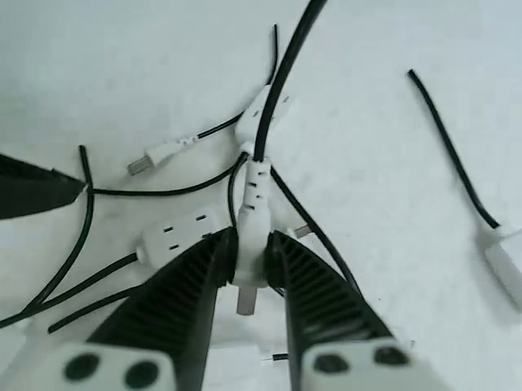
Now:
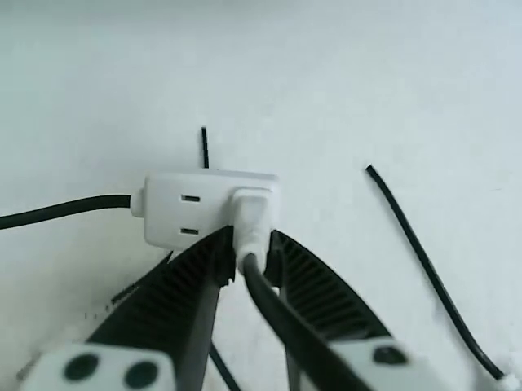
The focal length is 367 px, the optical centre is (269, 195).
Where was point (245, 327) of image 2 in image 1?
[295, 178]
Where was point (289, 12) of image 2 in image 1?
out of view
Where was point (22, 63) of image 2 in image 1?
out of view
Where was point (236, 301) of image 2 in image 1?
[290, 160]
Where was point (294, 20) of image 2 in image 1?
out of view
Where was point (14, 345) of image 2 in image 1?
[113, 169]
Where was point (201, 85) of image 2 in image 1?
out of view
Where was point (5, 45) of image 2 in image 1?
out of view
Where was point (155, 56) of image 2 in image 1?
out of view
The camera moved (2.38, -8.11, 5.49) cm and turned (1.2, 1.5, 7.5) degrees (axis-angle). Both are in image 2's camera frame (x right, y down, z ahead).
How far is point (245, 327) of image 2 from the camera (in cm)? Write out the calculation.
In image 1: (295, 178)
Lens distortion: small
With the camera's turn undone = (295, 178) rotated by (-1.2, -1.5, -7.5) degrees = (283, 183)
Parallax in y = 183 - 327 = -144 px
Pixels from centre = 183 - 195 = -12 px
Depth = (focal length × move down - pixels from centre × move ahead) / parallax = (367 × (-8.11) - (-12) × 5.49) / (-144) = (-2976.37 - (-65.88)) / (-144) = -2910.49 / (-144) = 20.2 cm
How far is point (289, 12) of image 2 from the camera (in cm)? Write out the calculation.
In image 1: out of view, so can't triangulate
Depth ≈ 28.8 cm
